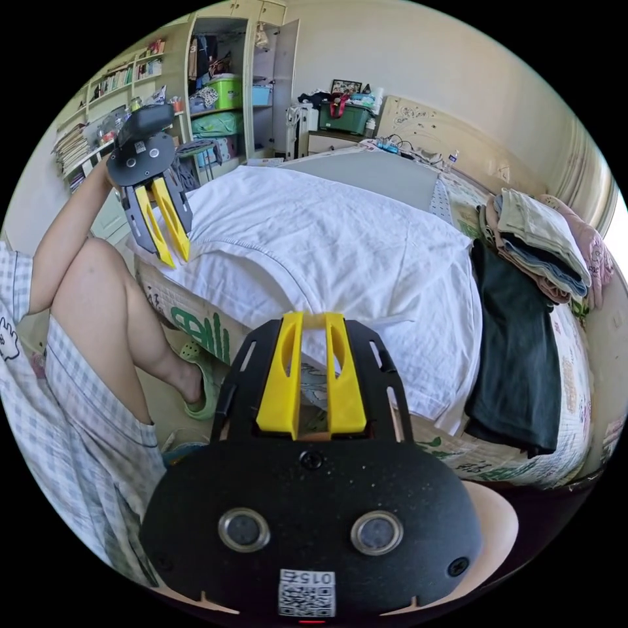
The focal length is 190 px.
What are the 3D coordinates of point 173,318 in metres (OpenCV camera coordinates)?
(-0.378, -0.010, 0.407)

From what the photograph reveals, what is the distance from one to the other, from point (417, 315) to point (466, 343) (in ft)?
0.368

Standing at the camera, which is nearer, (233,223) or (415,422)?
(415,422)

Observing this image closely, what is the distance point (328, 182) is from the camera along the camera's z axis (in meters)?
0.478

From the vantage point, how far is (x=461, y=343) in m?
0.273

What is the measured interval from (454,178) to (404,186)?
1.753m

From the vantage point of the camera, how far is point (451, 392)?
24.5 cm

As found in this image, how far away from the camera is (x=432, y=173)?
53.13 inches

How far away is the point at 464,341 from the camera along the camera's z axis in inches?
10.78

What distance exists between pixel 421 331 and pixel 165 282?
0.546 meters

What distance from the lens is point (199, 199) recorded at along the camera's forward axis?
16.74 inches

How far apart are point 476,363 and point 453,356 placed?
0.183ft

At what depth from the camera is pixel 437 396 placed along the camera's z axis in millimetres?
247

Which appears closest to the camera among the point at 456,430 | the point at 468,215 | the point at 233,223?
the point at 456,430

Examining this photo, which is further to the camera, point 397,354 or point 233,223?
point 233,223

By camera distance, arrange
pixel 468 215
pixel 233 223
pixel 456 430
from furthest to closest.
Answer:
1. pixel 468 215
2. pixel 233 223
3. pixel 456 430

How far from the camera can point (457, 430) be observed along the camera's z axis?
0.231 meters

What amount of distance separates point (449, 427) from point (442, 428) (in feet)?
0.043

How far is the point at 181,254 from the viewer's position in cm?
33.0

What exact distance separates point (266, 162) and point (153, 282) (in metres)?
3.155

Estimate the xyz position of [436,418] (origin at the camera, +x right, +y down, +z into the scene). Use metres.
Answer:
(0.195, 0.157, 0.245)

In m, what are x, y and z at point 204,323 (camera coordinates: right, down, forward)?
(-0.255, 0.003, 0.380)
